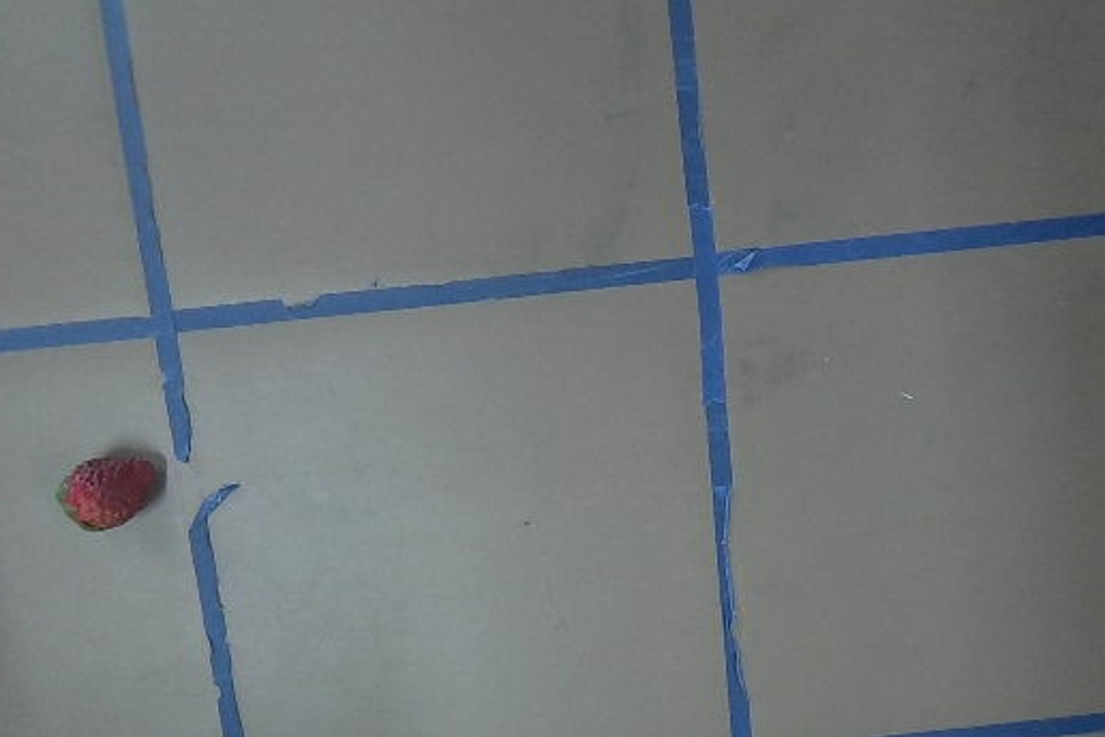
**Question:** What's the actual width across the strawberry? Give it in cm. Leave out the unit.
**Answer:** 4.0

